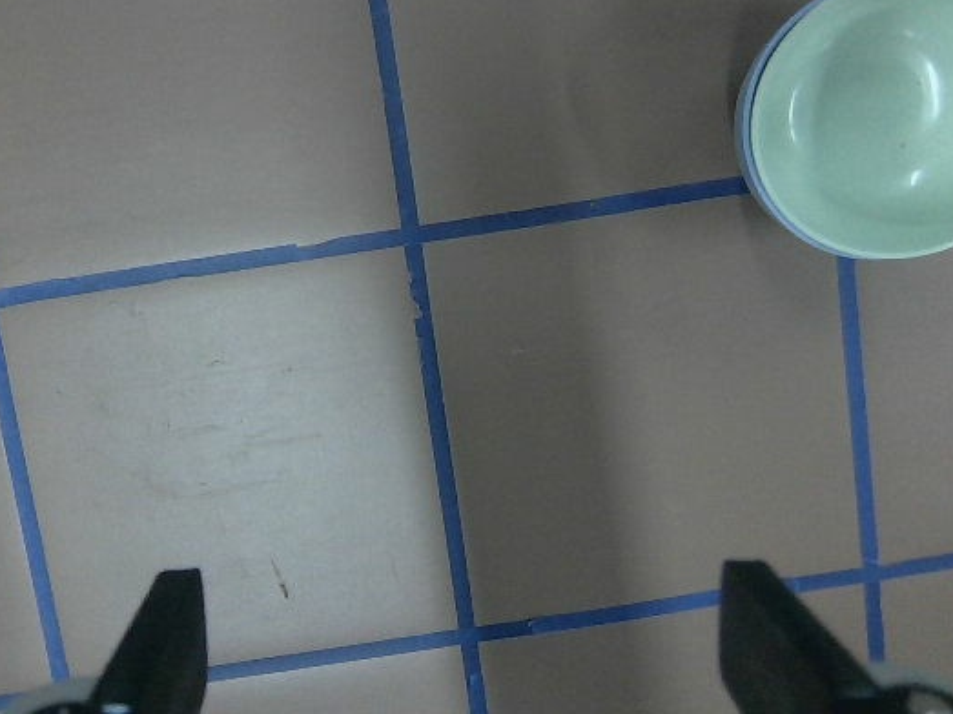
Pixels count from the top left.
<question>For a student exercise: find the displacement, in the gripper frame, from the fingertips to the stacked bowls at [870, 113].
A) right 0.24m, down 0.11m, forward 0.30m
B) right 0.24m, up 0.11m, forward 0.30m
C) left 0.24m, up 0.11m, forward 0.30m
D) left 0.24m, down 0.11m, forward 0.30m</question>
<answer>B</answer>
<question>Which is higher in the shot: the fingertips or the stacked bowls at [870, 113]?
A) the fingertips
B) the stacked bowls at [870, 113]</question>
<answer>B</answer>
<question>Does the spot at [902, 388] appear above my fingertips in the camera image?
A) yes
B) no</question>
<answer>A</answer>
